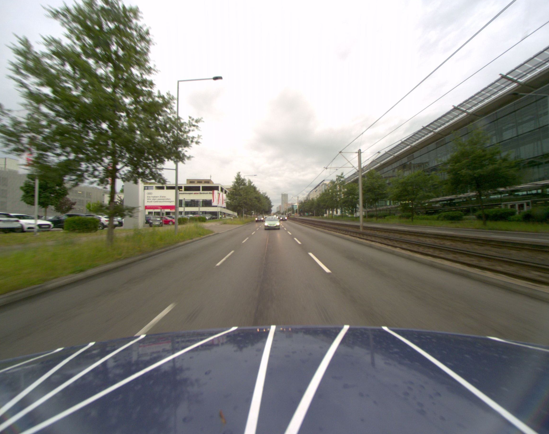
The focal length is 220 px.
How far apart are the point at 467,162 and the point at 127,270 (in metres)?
29.3

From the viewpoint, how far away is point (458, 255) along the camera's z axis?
8300 mm

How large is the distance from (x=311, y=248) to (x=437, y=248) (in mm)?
5807

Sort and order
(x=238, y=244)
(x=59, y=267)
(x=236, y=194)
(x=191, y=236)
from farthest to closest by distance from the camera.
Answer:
1. (x=236, y=194)
2. (x=191, y=236)
3. (x=238, y=244)
4. (x=59, y=267)

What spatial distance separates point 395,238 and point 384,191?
3460 centimetres

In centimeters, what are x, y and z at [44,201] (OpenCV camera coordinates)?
(-1938, -134, 1816)

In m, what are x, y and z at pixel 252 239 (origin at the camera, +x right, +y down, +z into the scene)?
(-1.60, 1.60, 15.43)

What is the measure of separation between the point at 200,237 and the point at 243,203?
29.4 m

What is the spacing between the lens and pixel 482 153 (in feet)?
67.6

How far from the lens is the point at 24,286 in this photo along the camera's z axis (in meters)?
4.82

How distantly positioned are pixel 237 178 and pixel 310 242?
119 ft

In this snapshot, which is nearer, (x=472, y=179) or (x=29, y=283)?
(x=29, y=283)

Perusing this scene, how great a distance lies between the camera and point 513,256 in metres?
7.58

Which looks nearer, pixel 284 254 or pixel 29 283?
pixel 29 283

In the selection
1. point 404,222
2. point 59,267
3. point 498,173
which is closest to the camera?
point 59,267

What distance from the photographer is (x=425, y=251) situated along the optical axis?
9824 millimetres

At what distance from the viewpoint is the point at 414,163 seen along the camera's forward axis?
181 feet

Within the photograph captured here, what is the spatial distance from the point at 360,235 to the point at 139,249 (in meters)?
14.7

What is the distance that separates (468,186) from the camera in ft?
78.3

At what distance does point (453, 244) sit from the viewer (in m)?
10.7

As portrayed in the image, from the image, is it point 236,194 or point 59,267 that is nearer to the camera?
point 59,267

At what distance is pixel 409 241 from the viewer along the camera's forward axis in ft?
41.5

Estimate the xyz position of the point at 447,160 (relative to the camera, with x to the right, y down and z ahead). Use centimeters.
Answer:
(1943, -630, 2452)
